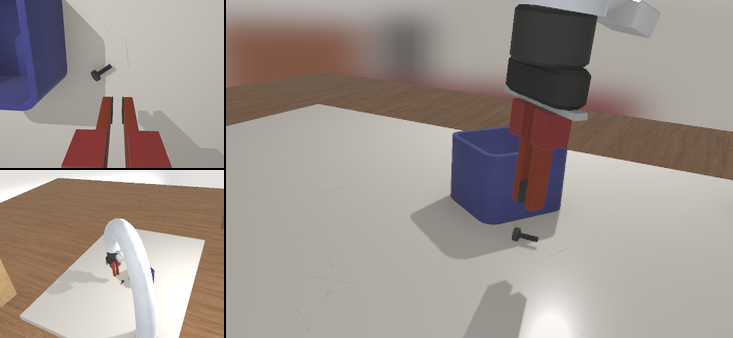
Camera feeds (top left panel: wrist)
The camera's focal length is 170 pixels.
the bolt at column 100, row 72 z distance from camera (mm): 217
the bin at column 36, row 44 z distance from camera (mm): 148
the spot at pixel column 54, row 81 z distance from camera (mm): 189
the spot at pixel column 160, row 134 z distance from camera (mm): 252
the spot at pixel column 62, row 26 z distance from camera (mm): 206
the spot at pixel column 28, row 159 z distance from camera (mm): 289
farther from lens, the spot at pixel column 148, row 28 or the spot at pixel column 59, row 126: spot at pixel column 59, row 126
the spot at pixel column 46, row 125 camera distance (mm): 263
